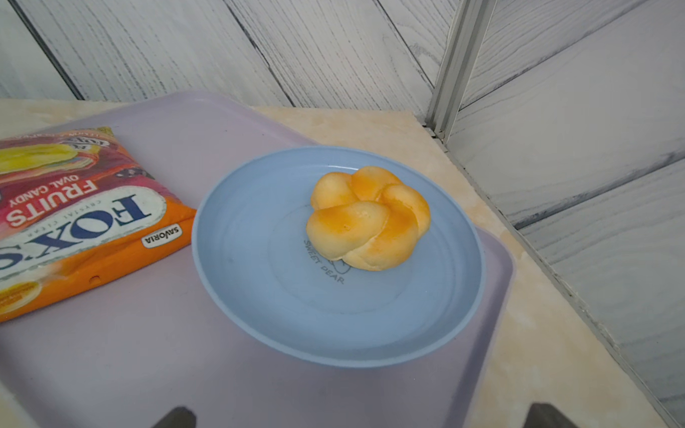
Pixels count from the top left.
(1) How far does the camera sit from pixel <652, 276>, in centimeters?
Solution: 26.0 centimeters.
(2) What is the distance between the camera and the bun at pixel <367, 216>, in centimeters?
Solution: 20.6 centimeters.
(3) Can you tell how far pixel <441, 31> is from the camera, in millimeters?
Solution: 434 millimeters.
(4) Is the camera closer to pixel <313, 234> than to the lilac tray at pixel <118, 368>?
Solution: No.
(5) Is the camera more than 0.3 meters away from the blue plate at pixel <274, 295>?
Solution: No.
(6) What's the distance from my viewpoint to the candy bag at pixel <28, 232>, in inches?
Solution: 7.2 inches.
